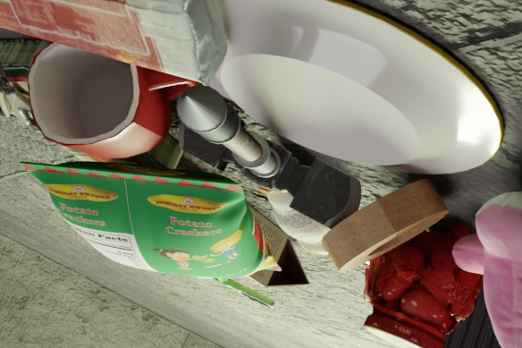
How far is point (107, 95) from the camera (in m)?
0.57
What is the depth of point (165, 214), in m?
0.75
